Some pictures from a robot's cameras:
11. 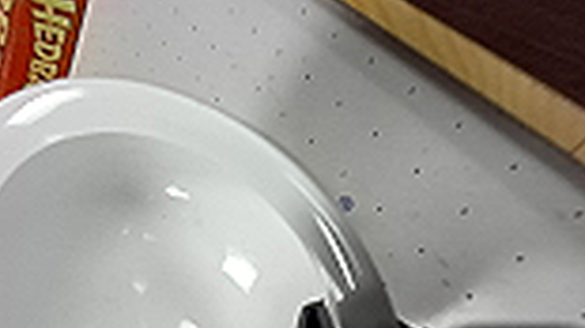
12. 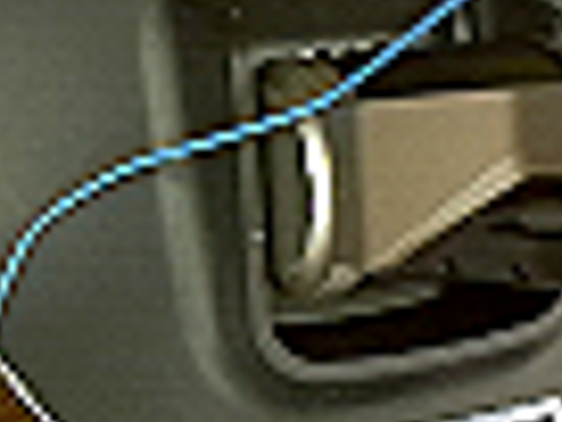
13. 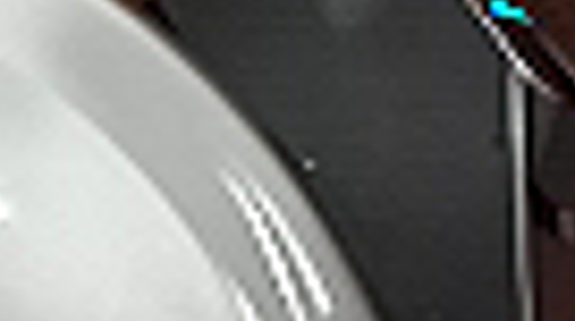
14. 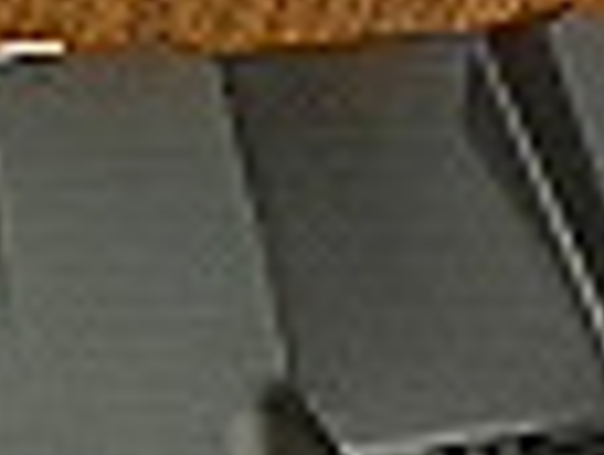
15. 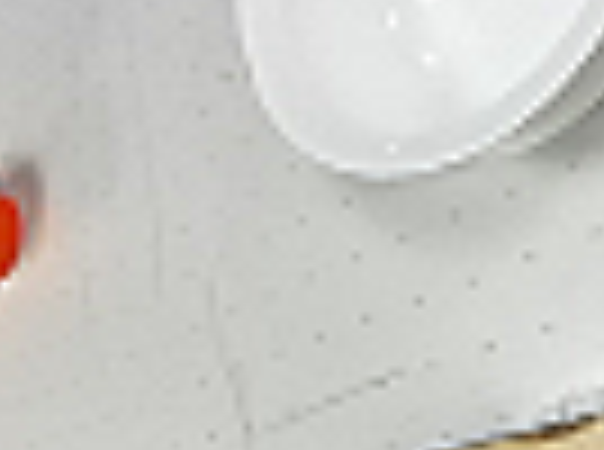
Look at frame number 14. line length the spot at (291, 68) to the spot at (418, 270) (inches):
5.1
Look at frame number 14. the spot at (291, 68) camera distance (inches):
21.0
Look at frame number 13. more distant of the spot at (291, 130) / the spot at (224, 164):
spot at (291, 130)
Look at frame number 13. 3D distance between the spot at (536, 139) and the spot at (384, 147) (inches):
4.2
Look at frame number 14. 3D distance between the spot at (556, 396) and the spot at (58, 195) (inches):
10.8
